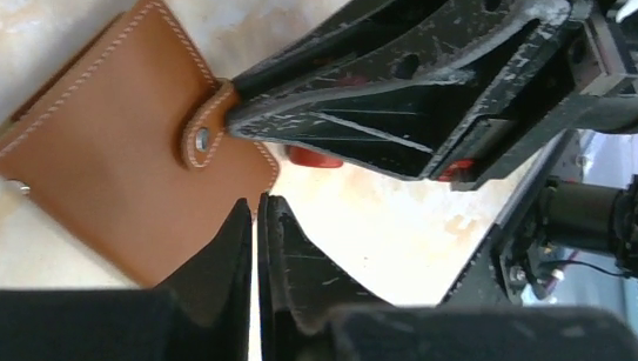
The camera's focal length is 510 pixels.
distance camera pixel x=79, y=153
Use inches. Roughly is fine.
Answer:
~6 in
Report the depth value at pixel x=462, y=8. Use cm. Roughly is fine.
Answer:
~14 cm
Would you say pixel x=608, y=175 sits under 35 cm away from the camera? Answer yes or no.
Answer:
no
